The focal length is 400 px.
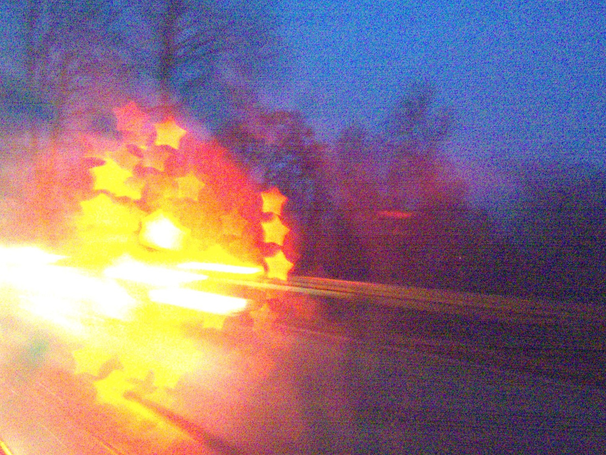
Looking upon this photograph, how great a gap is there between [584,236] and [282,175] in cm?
3603

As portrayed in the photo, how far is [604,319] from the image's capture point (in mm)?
25455

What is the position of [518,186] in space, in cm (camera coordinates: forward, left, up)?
(4216, -2233, 411)

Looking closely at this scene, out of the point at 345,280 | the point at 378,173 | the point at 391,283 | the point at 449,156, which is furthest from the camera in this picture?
the point at 378,173

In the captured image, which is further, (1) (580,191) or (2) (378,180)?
(2) (378,180)

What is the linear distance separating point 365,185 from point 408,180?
33.6 ft

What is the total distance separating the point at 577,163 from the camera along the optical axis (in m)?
26.5

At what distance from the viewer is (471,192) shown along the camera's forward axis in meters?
59.6

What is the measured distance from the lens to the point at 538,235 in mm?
27315

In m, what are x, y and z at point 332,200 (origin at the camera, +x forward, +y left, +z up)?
(49.65, -3.69, 3.28)

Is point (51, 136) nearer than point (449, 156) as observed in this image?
Yes

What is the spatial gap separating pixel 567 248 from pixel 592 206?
1175 cm

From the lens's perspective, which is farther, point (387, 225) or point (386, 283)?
point (387, 225)

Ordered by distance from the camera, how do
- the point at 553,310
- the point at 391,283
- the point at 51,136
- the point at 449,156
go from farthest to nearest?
the point at 449,156
the point at 51,136
the point at 553,310
the point at 391,283

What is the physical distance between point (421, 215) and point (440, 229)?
91.0 inches

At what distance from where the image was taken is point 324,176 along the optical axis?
47910 mm

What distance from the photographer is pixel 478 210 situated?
61.1 metres

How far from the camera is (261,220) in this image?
5181cm

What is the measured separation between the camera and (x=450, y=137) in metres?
39.5

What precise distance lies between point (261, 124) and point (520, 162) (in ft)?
96.6

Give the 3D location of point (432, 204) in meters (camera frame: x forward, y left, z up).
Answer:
(41.08, -13.17, 2.28)

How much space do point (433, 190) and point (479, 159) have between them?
15612 millimetres

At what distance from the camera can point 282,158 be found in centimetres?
5294
